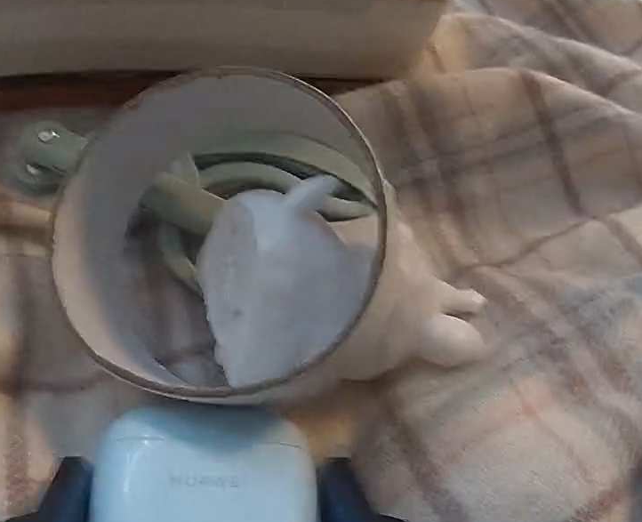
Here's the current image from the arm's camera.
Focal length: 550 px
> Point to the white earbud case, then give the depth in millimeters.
[204, 517], 91 millimetres
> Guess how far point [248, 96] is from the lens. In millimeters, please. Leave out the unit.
131
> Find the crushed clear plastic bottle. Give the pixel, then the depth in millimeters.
Not in this picture.
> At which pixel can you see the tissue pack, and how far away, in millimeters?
Not in the image.
